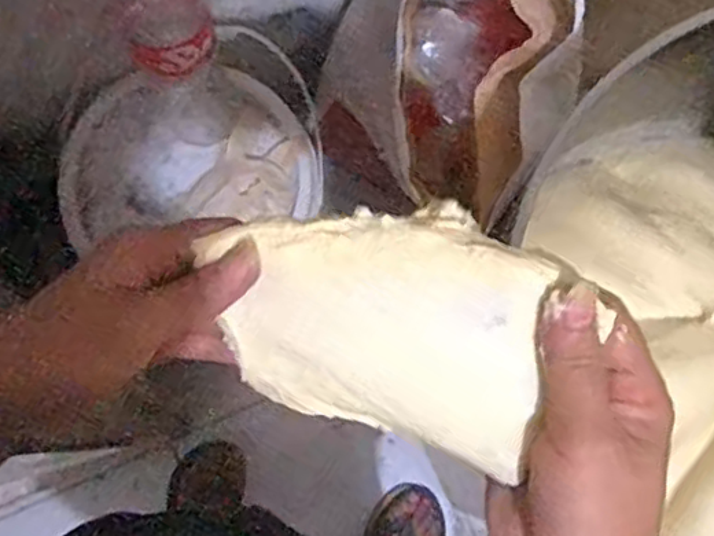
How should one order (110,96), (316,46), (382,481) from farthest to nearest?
(382,481) → (316,46) → (110,96)

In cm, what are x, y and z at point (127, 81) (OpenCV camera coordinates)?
(-28.1, -22.7, 94.1)

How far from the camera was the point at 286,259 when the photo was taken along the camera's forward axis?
0.32m

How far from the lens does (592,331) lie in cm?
29.0

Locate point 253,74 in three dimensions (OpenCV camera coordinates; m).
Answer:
(-0.127, -0.236, 0.950)

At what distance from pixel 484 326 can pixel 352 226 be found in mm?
65

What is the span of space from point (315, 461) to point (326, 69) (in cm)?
63.1

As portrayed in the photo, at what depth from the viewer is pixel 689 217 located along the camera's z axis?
2.161ft

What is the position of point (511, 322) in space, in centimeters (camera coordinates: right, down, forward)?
(5.9, 2.1, 30.0)

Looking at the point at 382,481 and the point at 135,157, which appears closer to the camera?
the point at 135,157

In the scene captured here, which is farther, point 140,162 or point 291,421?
point 291,421

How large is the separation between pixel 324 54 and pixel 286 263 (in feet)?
2.68

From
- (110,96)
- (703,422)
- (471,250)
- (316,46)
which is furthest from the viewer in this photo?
(316,46)

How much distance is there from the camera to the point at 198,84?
0.96 metres

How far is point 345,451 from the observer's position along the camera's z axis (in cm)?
128.8

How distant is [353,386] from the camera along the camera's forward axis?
12.95 inches

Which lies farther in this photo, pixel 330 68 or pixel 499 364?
pixel 330 68

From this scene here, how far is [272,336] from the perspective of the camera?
1.082 feet

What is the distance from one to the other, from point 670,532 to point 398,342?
1.356ft

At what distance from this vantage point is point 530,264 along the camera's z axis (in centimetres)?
29.4

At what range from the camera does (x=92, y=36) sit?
34.50 inches

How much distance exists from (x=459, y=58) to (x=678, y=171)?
22.5 centimetres
